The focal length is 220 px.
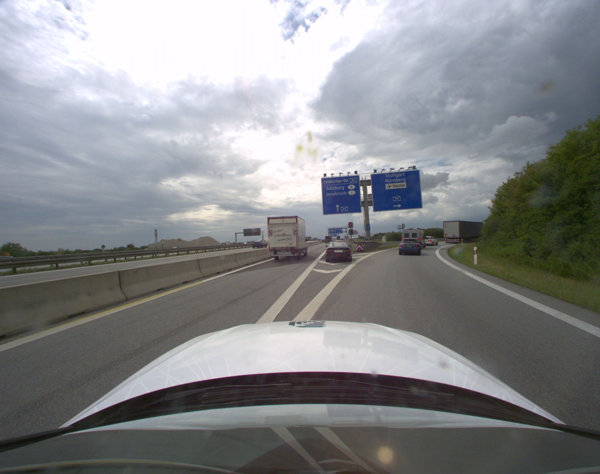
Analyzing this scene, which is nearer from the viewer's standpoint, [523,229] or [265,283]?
[265,283]

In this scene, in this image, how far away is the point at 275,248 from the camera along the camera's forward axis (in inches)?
601

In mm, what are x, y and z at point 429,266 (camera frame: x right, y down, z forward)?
(6376, 1551, 11475)

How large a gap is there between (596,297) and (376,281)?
4.71m

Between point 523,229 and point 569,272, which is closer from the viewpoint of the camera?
point 569,272

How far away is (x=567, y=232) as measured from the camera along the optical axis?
422 inches

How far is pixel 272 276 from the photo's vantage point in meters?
9.44

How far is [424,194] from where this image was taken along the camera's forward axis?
31713 mm

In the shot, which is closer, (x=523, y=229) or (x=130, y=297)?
(x=130, y=297)

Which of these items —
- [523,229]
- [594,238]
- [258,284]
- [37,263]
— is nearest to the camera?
[258,284]

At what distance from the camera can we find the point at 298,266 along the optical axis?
41.4 ft

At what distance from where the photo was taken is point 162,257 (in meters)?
24.6

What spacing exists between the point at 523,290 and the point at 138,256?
86.0 feet

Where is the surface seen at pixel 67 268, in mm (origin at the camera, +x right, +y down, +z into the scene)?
(-16461, 2248, 15588)

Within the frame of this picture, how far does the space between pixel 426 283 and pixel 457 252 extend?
1553cm

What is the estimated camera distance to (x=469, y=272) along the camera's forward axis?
30.2 feet

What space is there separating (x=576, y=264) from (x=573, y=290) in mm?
4954

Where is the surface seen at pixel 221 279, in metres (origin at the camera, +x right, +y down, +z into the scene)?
(-3.24, 1.71, 8.82)

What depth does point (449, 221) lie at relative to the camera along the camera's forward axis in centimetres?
4005

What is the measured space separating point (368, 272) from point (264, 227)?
26.2ft

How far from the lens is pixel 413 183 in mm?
32588

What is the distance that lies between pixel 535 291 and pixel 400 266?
5767 mm

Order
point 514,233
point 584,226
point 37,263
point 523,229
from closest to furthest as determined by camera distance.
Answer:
point 584,226
point 37,263
point 523,229
point 514,233
